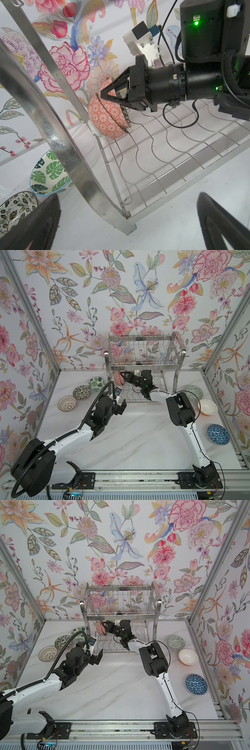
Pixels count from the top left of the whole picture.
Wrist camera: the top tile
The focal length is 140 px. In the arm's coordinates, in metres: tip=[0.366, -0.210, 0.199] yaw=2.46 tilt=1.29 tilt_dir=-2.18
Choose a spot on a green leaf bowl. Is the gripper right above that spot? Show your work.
Green leaf bowl: pixel (49, 173)
Going straight down, the gripper lands at: (161, 246)
Gap right in the picture ≈ -0.252 m
Gap up in the picture ≈ 0.138 m
Picture right, in the arm's axes = (cos(yaw), sin(yaw)) = (cos(2.46), sin(2.46)) = (-0.777, 0.630)
Picture up, in the arm's axes = (-sin(yaw), cos(yaw)) = (-0.630, -0.777)
Move = gap right · picture right + gap up · picture up = -0.252 · (-0.777, 0.630) + 0.138 · (-0.630, -0.777) = (0.109, -0.266) m
Target = tip + move = (0.366, -0.210) + (0.109, -0.266) = (0.475, -0.476) m
Distance to move = √(0.109² + (-0.266)²) = 0.287 m
Lined up (within 0.02 m)? 0.287 ≥ 0.02, so no
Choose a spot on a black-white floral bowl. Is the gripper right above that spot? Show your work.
Black-white floral bowl: pixel (6, 214)
Going straight down, the gripper lands at: (161, 246)
Gap right in the picture ≈ -0.307 m
Gap up in the picture ≈ 0.055 m
Picture right, in the arm's axes = (cos(yaw), sin(yaw)) = (cos(2.46), sin(2.46)) = (-0.777, 0.630)
Picture up, in the arm's axes = (-sin(yaw), cos(yaw)) = (-0.630, -0.777)
Move = gap right · picture right + gap up · picture up = -0.307 · (-0.777, 0.630) + 0.055 · (-0.630, -0.777) = (0.204, -0.236) m
Target = tip + move = (0.366, -0.210) + (0.204, -0.236) = (0.570, -0.446) m
Distance to move = √(0.204² + (-0.236)²) = 0.312 m
Lined up (within 0.02 m)? 0.312 ≥ 0.02, so no
